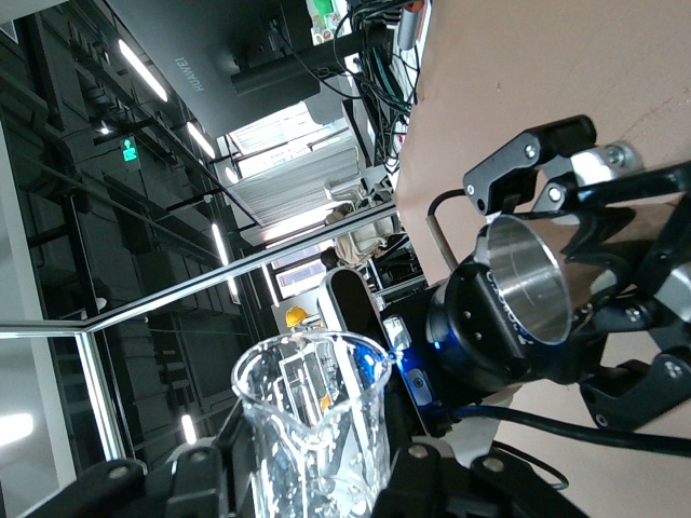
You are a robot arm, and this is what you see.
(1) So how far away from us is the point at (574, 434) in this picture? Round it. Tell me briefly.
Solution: Seen from the camera, the point at (574, 434) lies at a depth of 20 cm.
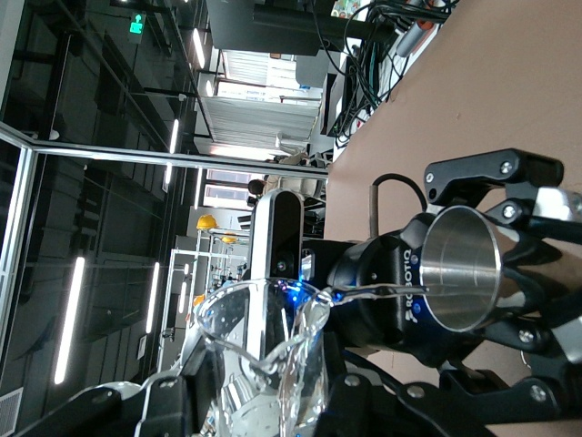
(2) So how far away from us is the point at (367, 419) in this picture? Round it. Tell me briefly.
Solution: Seen from the camera, the point at (367, 419) lies at a depth of 9 cm.
